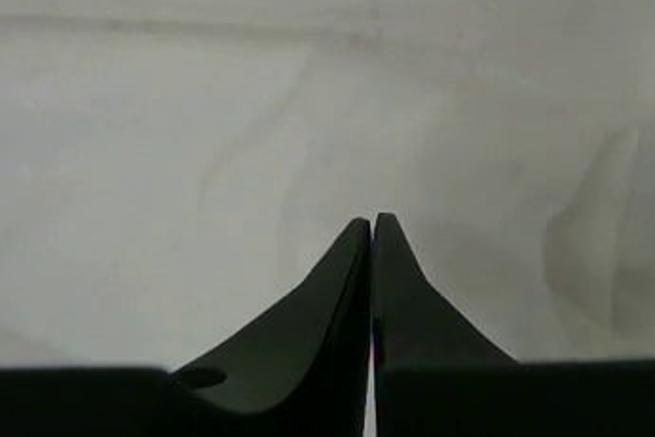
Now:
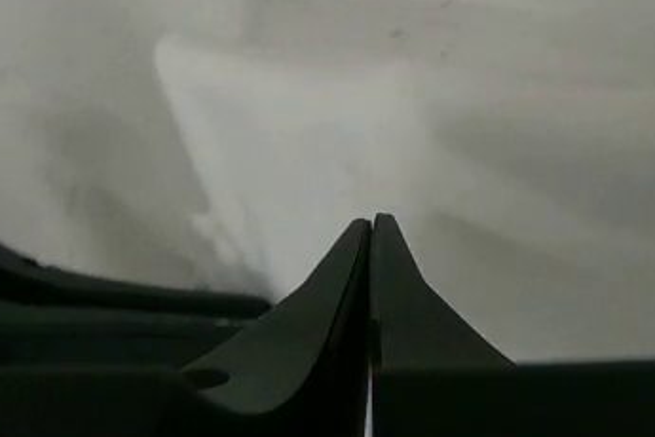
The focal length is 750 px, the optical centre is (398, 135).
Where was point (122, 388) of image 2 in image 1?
on the gripper
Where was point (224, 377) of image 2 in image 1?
on the gripper
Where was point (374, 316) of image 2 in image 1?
on the gripper
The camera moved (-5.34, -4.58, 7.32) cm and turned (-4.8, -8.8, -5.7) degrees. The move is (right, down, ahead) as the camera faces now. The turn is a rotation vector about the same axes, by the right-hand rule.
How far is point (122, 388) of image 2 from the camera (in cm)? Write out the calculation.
Match in image 1: it moves with the camera, so can't triangulate
Estimated depth ≈ 3.4 cm
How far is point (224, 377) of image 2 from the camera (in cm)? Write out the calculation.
Match in image 1: it moves with the camera, so can't triangulate
Estimated depth ≈ 7.4 cm
